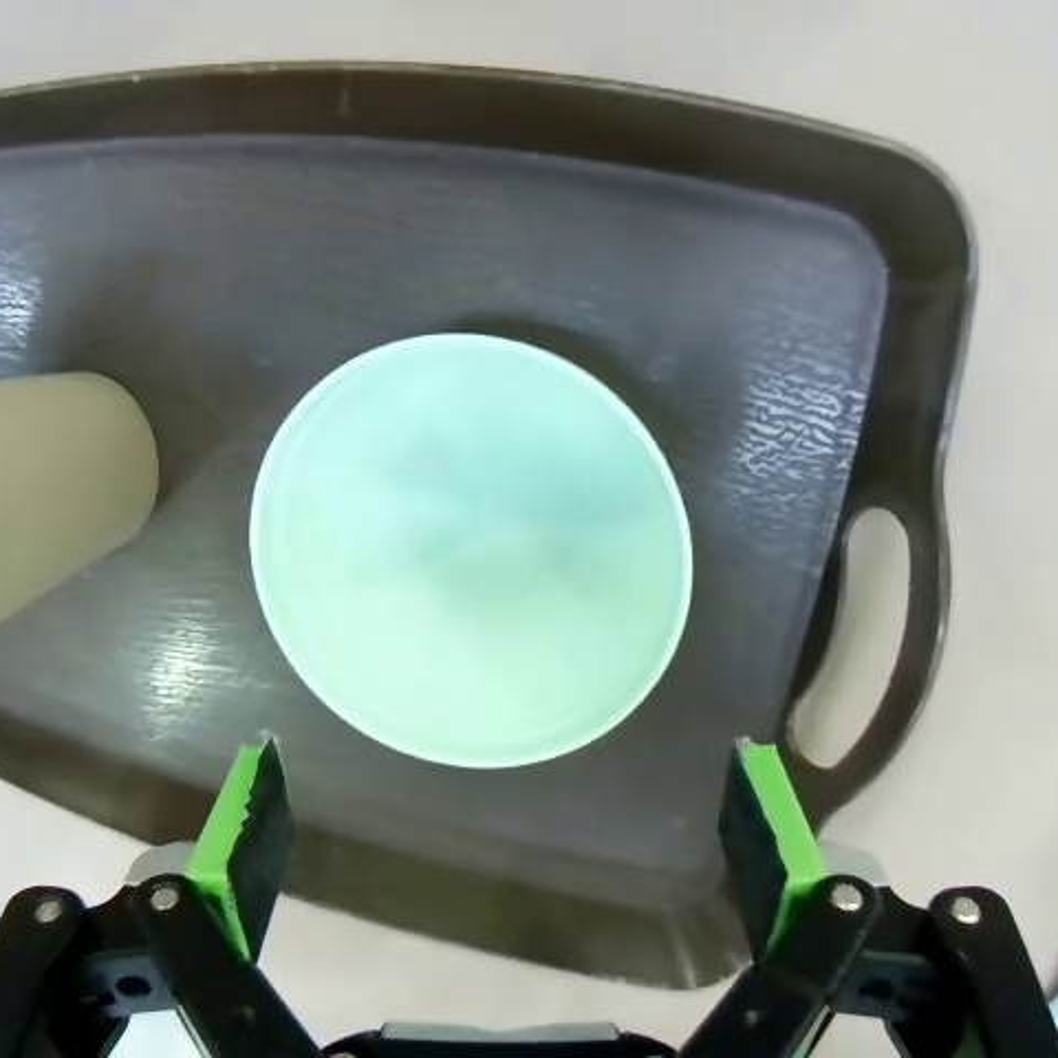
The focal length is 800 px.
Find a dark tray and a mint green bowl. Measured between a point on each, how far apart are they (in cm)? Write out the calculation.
Dark tray: pixel (199, 236), depth ≈ 24.3 cm
Mint green bowl: pixel (472, 534), depth ≈ 23.5 cm
Gap across the image ≈ 13.7 cm
Depth gap = 24.3 - 23.5 = 0.8 cm
Straight-line distance = √(gap across the image² + depth gap²) = √(13.7² + 0.8²) = 13.7 cm
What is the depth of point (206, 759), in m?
0.30
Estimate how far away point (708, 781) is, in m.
0.26
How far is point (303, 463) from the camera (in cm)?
20.4
